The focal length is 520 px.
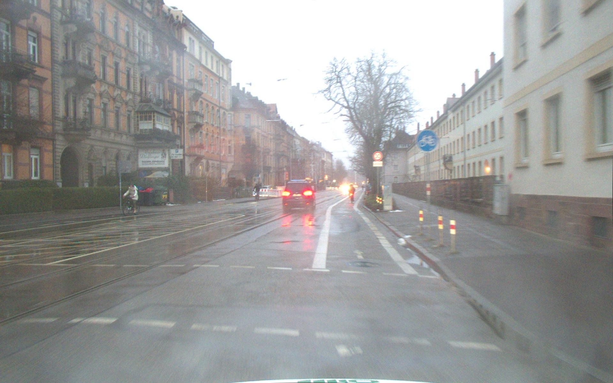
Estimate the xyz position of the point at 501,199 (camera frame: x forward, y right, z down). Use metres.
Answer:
(17.19, 6.35, 0.36)

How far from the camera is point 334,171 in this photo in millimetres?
33878

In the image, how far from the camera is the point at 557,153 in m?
13.7

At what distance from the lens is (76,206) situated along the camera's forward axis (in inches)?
1117

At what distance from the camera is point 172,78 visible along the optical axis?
5678cm

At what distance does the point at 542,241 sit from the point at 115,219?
26.8 metres

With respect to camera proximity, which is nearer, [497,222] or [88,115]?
[497,222]

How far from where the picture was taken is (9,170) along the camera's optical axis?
31.3 meters

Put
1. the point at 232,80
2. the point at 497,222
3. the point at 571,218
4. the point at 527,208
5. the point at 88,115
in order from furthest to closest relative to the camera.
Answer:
1. the point at 232,80
2. the point at 88,115
3. the point at 497,222
4. the point at 527,208
5. the point at 571,218

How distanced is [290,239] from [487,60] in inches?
282

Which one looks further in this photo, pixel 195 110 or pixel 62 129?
pixel 195 110

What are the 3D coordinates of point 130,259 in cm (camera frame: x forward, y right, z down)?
(1123, -395, 147)

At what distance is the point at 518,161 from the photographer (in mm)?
17100

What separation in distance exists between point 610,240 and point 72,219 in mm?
22312

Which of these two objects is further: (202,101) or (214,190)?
(202,101)

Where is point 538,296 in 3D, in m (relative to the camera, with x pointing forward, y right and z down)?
(7.24, 3.19, 1.45)

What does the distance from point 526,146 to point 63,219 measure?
770 inches

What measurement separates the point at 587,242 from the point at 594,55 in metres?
3.81

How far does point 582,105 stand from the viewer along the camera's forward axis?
11.5 m

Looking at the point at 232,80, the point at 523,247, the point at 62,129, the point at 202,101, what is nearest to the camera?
the point at 523,247

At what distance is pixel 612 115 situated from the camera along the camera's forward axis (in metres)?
10.6

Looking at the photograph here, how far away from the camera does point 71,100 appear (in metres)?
37.3

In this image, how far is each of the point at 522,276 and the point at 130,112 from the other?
44203 millimetres
